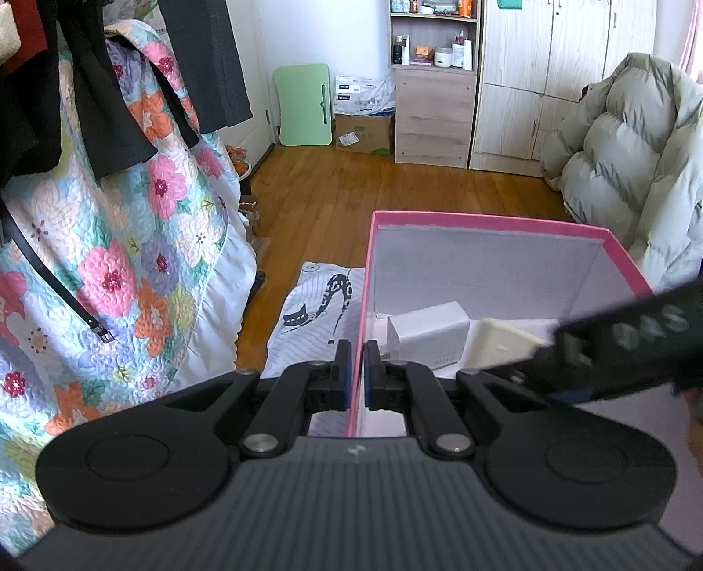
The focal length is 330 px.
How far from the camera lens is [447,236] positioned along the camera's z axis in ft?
0.764

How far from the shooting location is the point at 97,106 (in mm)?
469

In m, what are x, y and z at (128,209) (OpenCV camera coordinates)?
(-0.540, -0.148, 0.638)

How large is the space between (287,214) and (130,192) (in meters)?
0.960

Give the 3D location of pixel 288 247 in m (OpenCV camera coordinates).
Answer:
(-0.283, -0.102, 1.387)

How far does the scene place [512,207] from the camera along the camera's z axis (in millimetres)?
1562

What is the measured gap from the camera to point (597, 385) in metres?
0.068

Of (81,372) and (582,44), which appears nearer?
(81,372)

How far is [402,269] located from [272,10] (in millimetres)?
2163

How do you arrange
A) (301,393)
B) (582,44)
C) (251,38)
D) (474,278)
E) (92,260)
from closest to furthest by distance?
(301,393) < (474,278) < (92,260) < (582,44) < (251,38)

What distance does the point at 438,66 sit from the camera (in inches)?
59.30

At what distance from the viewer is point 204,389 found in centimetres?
7.8

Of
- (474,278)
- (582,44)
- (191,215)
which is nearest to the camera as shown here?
(474,278)

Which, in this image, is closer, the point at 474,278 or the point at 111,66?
the point at 474,278

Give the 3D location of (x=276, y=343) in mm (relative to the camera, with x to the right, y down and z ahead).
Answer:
(-70, 66, 288)

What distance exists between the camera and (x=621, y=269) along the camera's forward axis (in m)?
0.191

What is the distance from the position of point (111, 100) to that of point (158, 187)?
289 mm

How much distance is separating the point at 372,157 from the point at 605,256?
6.341ft

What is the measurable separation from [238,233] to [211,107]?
442mm

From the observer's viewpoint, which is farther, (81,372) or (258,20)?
(258,20)

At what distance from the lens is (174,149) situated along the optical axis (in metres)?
0.737

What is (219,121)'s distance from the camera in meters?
0.673
